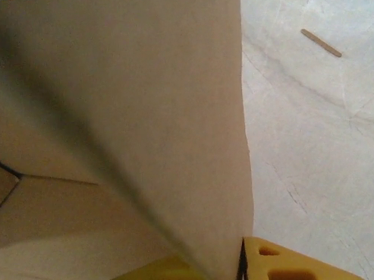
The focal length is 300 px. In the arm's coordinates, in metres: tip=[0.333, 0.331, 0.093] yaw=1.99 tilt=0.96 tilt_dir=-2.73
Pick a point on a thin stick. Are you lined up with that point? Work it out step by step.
Thin stick: pixel (321, 43)
Going straight down, the gripper lands at: (233, 255)
Gap right in the picture ≈ 0.072 m
Gap up in the picture ≈ 0.168 m
Picture right, in the arm's axes = (cos(yaw), sin(yaw)) = (cos(1.99), sin(1.99)) = (-0.407, 0.913)
Picture up, in the arm's axes = (-sin(yaw), cos(yaw)) = (-0.913, -0.407)
Move = gap right × picture right + gap up × picture up = 0.072 × (-0.407, 0.913) + 0.168 × (-0.913, -0.407) = (-0.183, -0.003) m
Target = tip + move = (0.333, 0.331) + (-0.183, -0.003) = (0.150, 0.328) m
Length of the move = √((-0.183)² + (-0.003)²) = 0.183 m
Lined up (within 0.02 m)? 0.183 ≥ 0.02, so no
